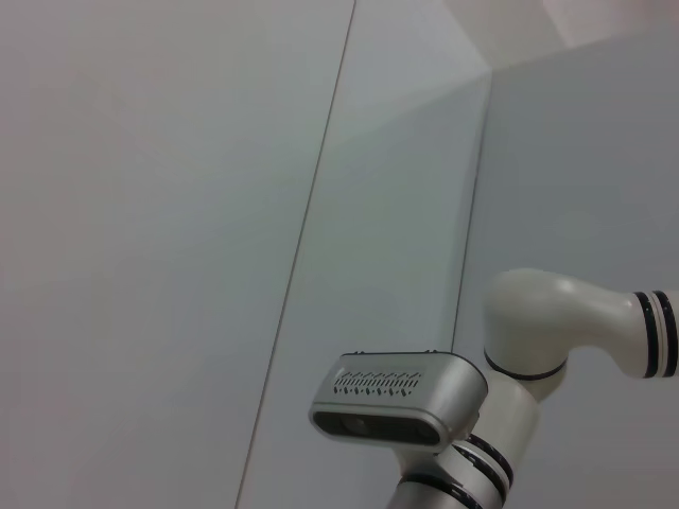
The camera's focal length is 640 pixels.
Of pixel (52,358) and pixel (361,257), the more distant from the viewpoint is pixel (361,257).
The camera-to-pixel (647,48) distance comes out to 1.01 m.
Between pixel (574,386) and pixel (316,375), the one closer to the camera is pixel (316,375).
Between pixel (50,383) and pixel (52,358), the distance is 0.02 m.
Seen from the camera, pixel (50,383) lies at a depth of 0.52 m.
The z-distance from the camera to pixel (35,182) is 0.52 m.
